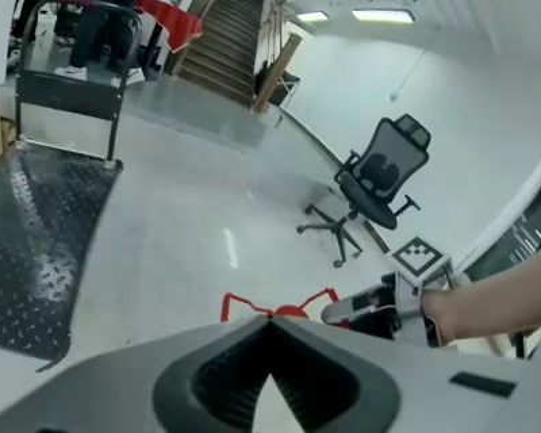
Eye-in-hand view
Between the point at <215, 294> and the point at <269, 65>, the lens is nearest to the point at <215, 294>.
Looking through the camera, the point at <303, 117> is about 401 cm away.
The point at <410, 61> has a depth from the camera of 213 cm.
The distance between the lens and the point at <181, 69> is 239 cm.
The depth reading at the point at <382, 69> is 253 cm.
